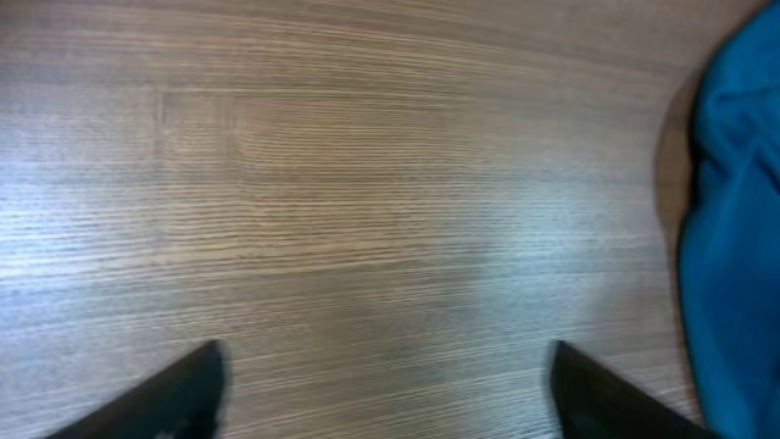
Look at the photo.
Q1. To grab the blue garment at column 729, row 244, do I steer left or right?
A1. right

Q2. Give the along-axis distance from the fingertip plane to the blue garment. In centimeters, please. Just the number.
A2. 21.5

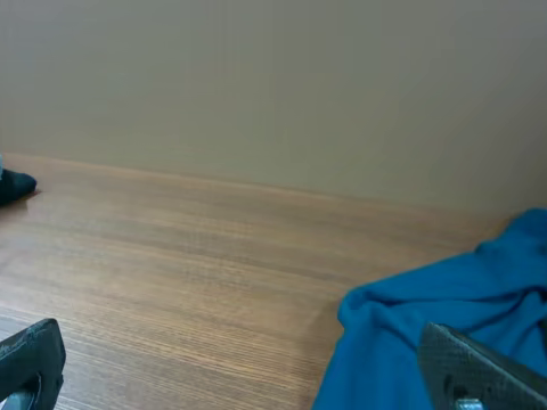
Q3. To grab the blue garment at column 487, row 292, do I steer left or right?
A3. right

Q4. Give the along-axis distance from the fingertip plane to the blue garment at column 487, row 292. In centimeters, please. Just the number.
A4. 23.0

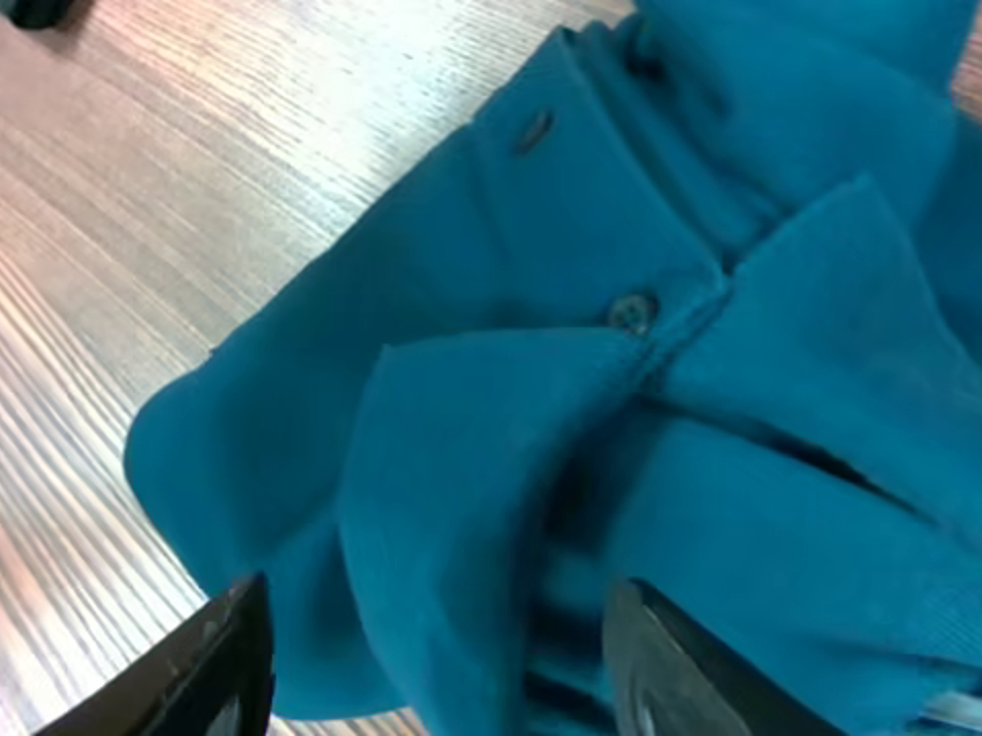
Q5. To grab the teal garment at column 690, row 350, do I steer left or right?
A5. right

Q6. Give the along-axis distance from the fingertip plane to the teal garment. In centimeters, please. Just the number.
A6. 8.6

